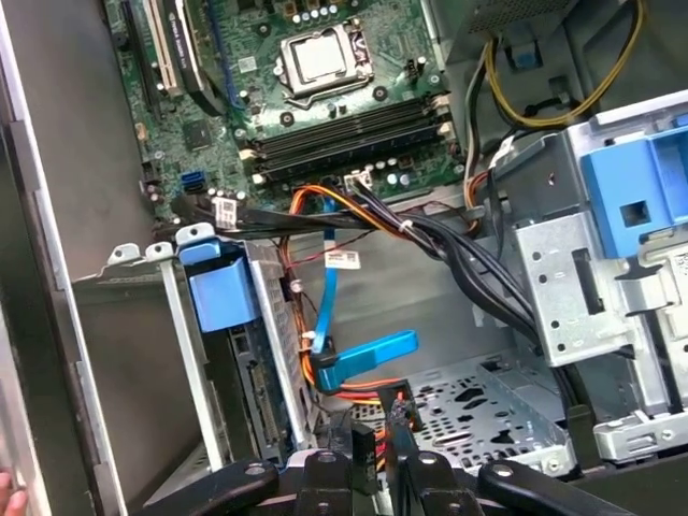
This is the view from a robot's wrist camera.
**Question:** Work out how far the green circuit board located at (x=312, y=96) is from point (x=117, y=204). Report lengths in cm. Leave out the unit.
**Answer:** 16.2

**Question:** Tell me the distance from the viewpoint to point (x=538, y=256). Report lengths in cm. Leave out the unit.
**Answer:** 18.0

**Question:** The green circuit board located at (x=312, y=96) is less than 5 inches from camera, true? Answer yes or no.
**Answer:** No

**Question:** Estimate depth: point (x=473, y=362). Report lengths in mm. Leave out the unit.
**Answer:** 338

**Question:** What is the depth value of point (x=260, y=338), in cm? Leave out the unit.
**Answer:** 20.0

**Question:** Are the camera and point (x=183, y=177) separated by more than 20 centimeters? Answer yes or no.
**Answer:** Yes

